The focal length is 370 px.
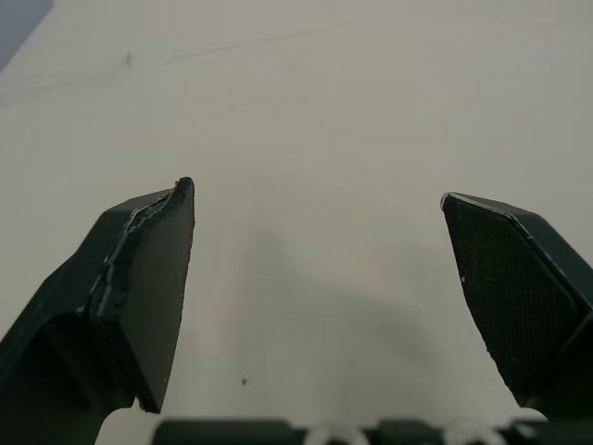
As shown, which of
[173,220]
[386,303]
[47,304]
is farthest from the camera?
[386,303]

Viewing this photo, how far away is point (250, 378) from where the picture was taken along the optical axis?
0.104 meters

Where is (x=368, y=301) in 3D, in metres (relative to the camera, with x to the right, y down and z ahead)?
(0.023, 0.025, 0.115)

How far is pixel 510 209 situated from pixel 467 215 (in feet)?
0.041

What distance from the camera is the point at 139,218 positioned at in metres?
0.068

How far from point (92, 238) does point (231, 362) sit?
6.1 centimetres

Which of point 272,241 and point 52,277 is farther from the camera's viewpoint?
point 272,241

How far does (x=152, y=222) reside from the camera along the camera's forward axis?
68mm

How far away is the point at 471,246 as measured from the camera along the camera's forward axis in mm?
85

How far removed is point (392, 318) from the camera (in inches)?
4.17

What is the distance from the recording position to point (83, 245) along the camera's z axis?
0.204 feet

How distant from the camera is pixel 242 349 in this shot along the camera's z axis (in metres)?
0.110

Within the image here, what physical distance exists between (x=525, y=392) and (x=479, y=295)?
0.021 m

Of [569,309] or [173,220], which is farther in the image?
[173,220]

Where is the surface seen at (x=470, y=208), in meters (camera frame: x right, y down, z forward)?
(0.041, -0.003, 0.085)

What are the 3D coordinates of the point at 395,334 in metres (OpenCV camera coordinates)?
(0.027, 0.031, 0.100)

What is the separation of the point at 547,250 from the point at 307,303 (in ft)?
0.246

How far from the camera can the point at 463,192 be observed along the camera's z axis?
0.446ft

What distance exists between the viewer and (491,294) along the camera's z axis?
76 millimetres

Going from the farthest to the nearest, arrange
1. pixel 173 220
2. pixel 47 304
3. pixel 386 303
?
pixel 386 303
pixel 173 220
pixel 47 304

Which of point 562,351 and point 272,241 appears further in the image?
point 272,241

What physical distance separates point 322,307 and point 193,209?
5.3cm
